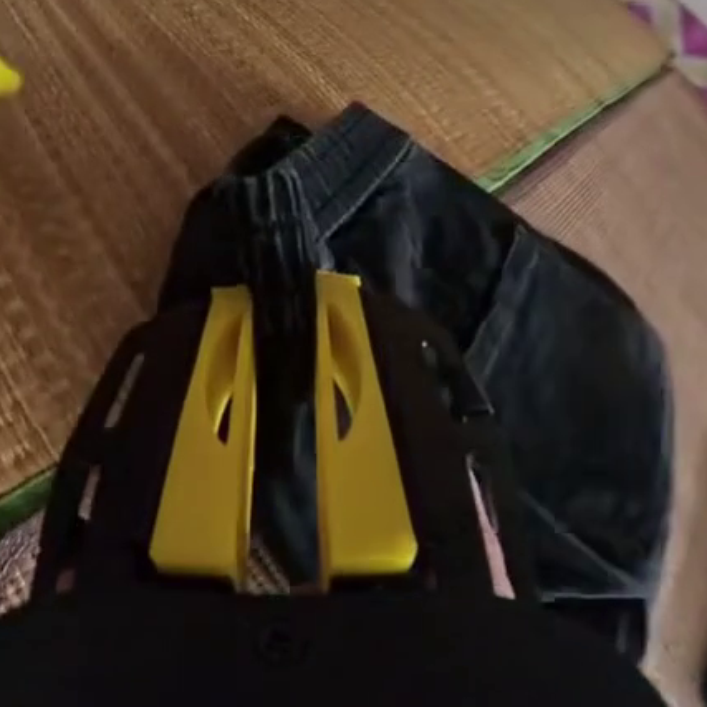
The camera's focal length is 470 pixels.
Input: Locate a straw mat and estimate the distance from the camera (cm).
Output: [158, 37], 40 centimeters
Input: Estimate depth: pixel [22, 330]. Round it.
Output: About 27 centimeters
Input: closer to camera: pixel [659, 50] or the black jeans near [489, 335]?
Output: The black jeans near [489, 335]
